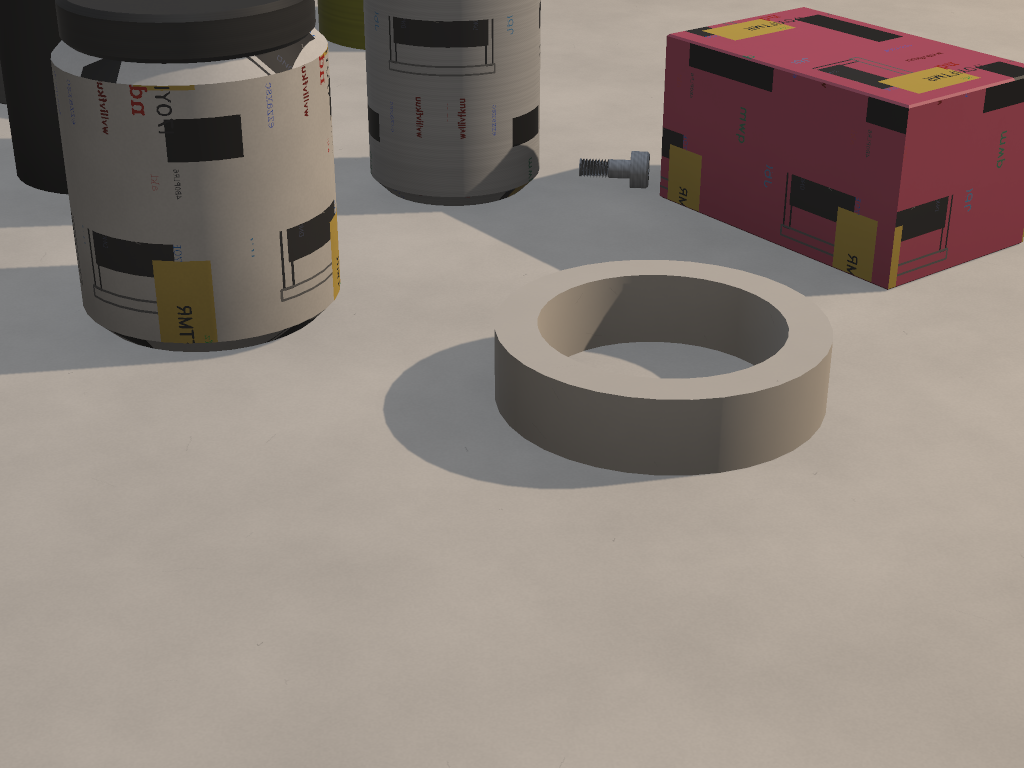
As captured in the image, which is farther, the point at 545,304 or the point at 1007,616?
the point at 545,304

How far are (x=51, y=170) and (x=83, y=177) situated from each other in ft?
0.535

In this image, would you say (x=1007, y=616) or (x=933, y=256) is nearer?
(x=1007, y=616)

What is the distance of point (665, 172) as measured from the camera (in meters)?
0.643

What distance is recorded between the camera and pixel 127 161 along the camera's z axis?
485 mm

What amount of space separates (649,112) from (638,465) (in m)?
0.348

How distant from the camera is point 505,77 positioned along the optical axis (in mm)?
618

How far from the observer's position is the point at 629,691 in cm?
35.8

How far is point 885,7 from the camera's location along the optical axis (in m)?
0.947

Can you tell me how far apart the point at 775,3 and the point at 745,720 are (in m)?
0.688

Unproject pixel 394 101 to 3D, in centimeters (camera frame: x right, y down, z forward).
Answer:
(-4.6, -11.1, 62.4)

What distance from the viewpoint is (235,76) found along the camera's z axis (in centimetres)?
47.7

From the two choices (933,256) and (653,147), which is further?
(653,147)

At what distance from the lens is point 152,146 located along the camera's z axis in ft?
1.577

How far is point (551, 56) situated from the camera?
0.847m

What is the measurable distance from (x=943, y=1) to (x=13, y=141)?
0.572 meters

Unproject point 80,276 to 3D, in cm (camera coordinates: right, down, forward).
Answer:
(-14.4, -3.6, 52.9)

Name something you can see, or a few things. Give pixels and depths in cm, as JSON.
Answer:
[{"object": "jar", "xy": [198, 168], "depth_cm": 48.4}]
